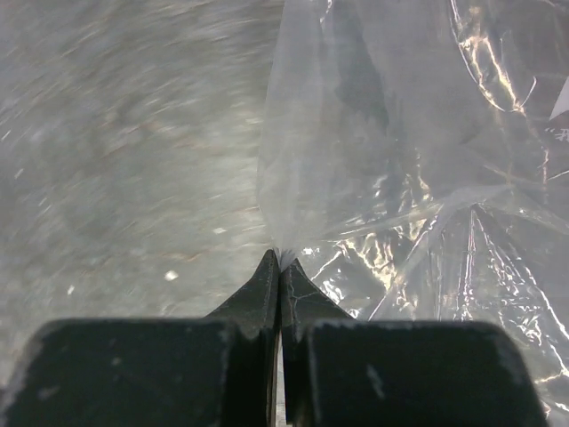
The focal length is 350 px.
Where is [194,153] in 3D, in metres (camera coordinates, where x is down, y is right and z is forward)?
(-0.037, -0.054, 0.208)

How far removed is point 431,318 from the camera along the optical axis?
0.653ft

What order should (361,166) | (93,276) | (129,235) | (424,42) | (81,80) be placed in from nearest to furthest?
(424,42), (361,166), (81,80), (129,235), (93,276)

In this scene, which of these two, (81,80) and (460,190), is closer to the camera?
(460,190)

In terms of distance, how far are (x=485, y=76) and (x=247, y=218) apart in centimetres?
14.3

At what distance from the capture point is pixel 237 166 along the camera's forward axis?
0.667ft

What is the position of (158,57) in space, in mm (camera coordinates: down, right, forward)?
(-89, -71, 195)

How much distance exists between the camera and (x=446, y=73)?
0.526 ft

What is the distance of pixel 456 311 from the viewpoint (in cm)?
19.3

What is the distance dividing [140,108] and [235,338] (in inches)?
8.07

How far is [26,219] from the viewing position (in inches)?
10.37

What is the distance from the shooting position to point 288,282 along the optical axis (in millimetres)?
106

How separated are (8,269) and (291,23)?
297mm

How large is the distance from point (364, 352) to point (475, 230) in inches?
6.78

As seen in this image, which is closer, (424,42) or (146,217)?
(424,42)

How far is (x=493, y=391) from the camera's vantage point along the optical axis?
3.0 cm

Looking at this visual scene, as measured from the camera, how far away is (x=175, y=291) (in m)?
0.245

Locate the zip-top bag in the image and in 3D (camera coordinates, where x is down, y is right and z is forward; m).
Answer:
(400, 178), at (-0.019, 0.060, 0.180)
